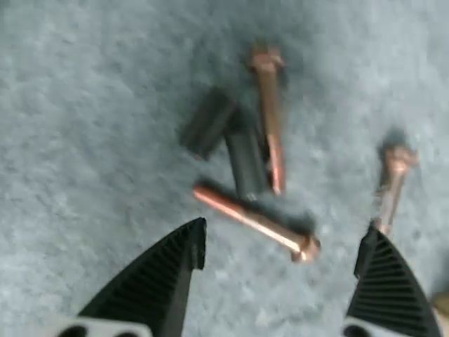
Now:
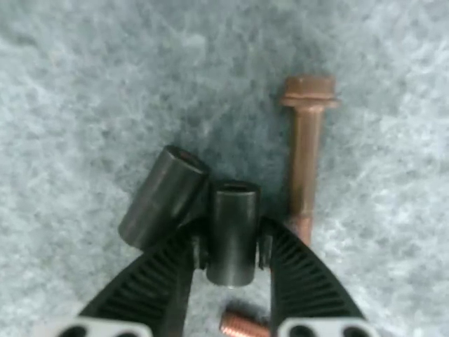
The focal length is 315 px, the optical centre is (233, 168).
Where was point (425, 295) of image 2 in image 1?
[338, 183]
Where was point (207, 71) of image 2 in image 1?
[197, 17]
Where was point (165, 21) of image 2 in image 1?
out of view
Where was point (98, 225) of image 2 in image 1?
[115, 115]
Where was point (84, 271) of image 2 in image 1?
[100, 149]
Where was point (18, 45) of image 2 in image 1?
out of view
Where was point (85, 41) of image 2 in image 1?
out of view
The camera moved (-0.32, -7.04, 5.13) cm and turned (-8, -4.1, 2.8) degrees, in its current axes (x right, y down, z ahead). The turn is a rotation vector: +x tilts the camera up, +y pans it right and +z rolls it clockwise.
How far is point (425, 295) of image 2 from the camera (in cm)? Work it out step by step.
In image 1: (338, 183)
Lens distortion: small
Corrected for the turn = (338, 183) rotated by (8, 4.1, -2.8) degrees = (364, 133)
Parallax in y = 133 − 295 = -162 px
Pixels from centre = 133 − 168 = -35 px
Depth = (focal length × move down − pixels from centre × move ahead) / parallax = (315 × (-7.04) − (-35) × 5.13) / (-162) = (-2217.6 − (-179.55)) / (-162) = -2038.05 / (-162) = 12.6 cm
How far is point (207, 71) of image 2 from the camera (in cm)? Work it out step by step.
In image 1: (197, 17)
Lens distortion: small
Corrected for the turn = (197, 17) rotated by (8, 4.1, -2.8) degrees = (209, -38)
Parallax in y = -38 − 71 = -109 px
Pixels from centre = -38 − 168 = -206 px
Depth = (focal length × move down − pixels from centre × move ahead) / parallax = (315 × (-7.04) − (-206) × 5.13) / (-109) = (-2217.6 − (-1056.78)) / (-109) = -1160.82 / (-109) = 10.6 cm
